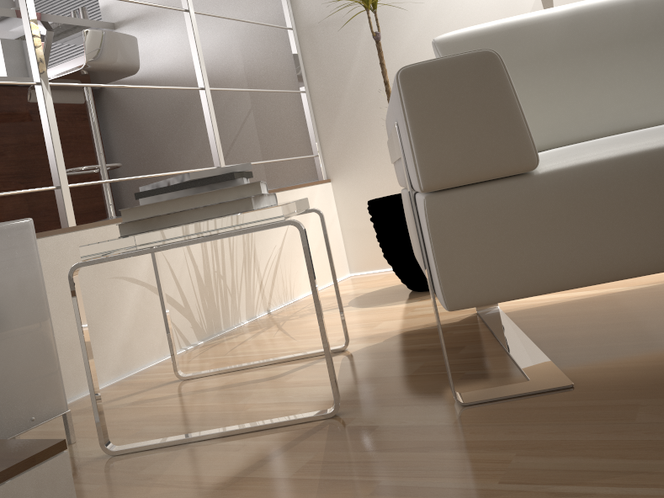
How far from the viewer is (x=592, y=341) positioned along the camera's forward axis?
1.56m

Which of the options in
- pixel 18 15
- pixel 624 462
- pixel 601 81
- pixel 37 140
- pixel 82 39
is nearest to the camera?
pixel 624 462

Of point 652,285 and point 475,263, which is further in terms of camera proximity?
point 652,285

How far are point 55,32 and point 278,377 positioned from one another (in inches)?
104

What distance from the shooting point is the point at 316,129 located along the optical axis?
11.0 feet

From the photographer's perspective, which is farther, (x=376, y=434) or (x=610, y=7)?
(x=610, y=7)

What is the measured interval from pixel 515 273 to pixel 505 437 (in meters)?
0.24

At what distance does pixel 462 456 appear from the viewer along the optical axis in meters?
1.11

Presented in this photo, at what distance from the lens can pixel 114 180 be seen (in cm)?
222

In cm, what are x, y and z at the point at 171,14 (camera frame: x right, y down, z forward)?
(-82, -120, 363)

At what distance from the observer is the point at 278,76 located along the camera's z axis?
3.40 metres

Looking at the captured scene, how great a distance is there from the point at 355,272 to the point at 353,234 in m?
0.17

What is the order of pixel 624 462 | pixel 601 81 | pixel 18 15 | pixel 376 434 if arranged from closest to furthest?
pixel 624 462 → pixel 376 434 → pixel 601 81 → pixel 18 15

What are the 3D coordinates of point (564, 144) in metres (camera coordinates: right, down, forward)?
(0.54, -0.24, 1.72)

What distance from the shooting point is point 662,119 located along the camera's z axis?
1699mm

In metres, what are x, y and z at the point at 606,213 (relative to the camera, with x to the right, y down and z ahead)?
(0.41, -0.06, 1.13)

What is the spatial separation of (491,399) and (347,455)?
0.92 ft

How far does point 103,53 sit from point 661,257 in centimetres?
264

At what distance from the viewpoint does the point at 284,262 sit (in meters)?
2.94

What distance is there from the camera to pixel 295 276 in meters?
3.00

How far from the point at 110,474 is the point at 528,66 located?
125 centimetres

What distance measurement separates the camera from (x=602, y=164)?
113cm

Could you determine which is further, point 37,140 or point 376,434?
point 37,140
